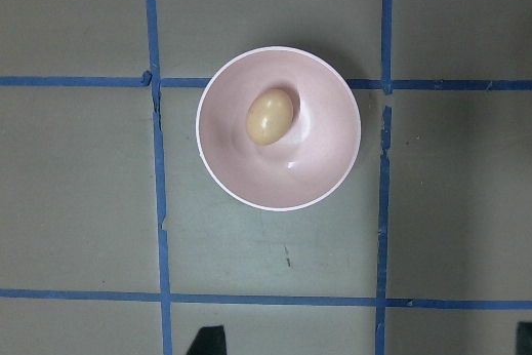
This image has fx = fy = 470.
Q: Shift needed to aim at the egg at <270, 116>, excluding any forward motion, in cm?
A: 7.1 cm left, 7.4 cm up
Q: Tell me the sideways offset of the pink bowl at <288, 174> relative to the end effector. Answer in cm.
A: 5.6 cm left
Q: Up or down in the image to point at the pink bowl at <288, 174>?
A: up
